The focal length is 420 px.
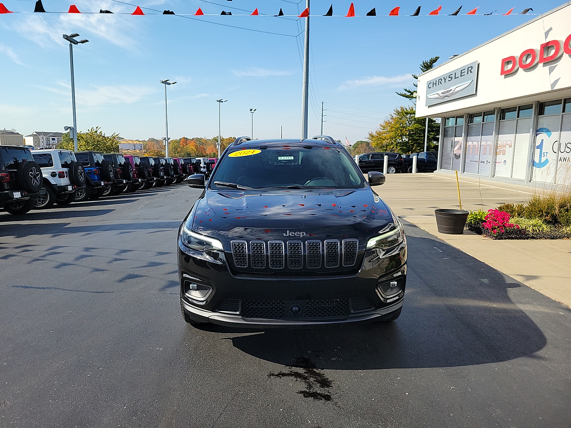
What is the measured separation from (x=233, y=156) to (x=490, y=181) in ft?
62.2

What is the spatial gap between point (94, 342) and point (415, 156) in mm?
28759

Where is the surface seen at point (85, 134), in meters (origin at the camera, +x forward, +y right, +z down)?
(56.31, -27.09, -10.76)

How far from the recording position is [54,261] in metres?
6.35

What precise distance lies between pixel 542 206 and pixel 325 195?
699 cm

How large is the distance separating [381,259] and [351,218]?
0.39 metres

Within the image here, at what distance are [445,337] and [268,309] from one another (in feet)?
5.51

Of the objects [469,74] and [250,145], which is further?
[469,74]

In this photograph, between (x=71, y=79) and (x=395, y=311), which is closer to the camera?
(x=395, y=311)

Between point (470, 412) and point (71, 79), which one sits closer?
point (470, 412)

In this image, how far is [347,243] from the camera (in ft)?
9.76

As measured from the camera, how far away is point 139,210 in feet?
42.0

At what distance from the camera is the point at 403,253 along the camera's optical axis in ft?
10.5

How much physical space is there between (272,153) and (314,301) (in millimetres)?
2302

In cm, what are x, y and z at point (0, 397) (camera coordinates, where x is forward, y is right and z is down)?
(271, -186, 120)

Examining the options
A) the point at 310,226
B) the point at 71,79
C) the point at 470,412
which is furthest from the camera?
the point at 71,79

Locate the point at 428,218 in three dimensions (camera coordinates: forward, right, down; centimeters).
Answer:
(1029, 355, 12)

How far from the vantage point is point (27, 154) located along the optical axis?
12.0m

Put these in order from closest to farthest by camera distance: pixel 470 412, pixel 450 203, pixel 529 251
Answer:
pixel 470 412, pixel 529 251, pixel 450 203

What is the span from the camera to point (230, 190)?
414 centimetres

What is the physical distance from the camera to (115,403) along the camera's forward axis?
2.63 meters

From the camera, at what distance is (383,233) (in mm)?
3150

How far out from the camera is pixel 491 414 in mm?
2527
